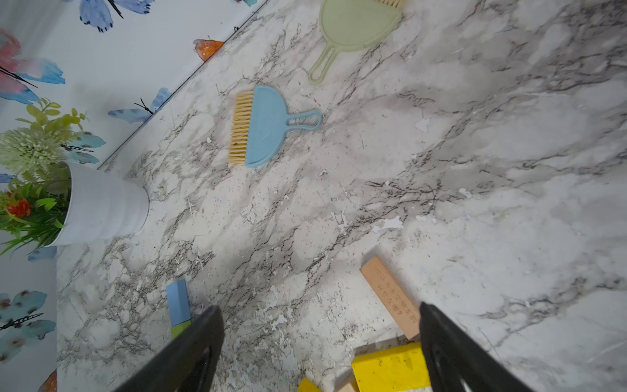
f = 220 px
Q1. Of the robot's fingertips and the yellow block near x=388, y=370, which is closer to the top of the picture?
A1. the robot's fingertips

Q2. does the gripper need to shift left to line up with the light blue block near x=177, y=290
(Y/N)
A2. Y

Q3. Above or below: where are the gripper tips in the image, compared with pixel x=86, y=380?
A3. above

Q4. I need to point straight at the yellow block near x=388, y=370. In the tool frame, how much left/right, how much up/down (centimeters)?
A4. right: 7.1cm, down: 15.4cm

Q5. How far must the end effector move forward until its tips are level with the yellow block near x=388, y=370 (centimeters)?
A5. approximately 5.9cm

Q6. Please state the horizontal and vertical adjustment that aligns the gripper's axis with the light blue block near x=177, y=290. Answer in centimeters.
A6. left: 22.1cm, down: 19.5cm

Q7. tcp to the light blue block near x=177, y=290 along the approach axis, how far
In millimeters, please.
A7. approximately 184mm

